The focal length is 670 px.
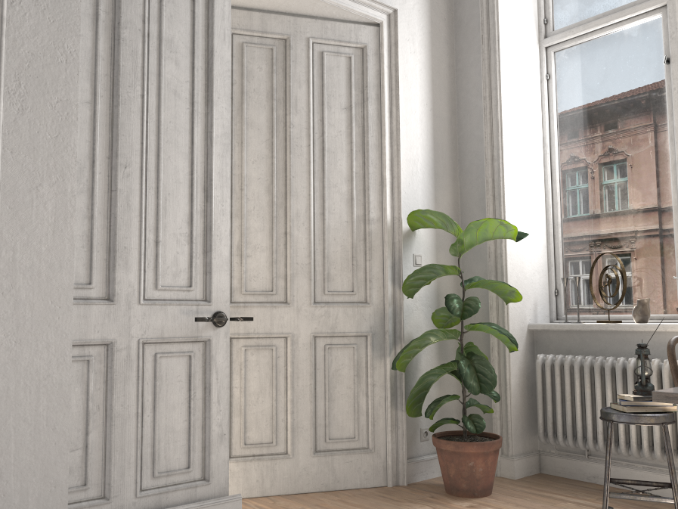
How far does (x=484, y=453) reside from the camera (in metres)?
3.67

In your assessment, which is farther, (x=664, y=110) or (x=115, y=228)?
(x=664, y=110)

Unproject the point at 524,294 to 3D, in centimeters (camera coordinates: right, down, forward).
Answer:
(120, 26, 435)

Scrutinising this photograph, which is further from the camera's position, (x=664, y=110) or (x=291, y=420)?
(x=664, y=110)

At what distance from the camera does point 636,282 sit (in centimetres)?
414

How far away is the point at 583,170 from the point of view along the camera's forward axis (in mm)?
4449

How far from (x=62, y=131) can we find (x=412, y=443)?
265cm

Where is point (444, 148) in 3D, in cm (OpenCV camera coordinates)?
(71, -71, 451)

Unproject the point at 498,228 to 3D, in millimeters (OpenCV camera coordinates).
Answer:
(888, -147, 3759)

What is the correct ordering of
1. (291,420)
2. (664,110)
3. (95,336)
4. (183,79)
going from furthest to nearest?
(664,110) → (291,420) → (183,79) → (95,336)

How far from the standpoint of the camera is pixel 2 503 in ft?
8.46

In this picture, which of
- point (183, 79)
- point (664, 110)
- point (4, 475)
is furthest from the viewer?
point (664, 110)

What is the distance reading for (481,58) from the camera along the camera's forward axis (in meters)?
4.49

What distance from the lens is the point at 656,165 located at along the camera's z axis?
4089 mm

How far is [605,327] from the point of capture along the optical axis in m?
3.96

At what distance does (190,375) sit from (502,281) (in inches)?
72.9

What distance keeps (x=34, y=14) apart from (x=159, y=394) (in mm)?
1744

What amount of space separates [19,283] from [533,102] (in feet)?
11.3

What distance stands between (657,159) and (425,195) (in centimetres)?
140

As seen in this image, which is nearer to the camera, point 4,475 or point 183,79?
point 4,475

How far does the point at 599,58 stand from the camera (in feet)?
14.5

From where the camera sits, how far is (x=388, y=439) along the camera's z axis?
3956mm

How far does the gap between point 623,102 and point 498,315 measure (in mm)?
1553
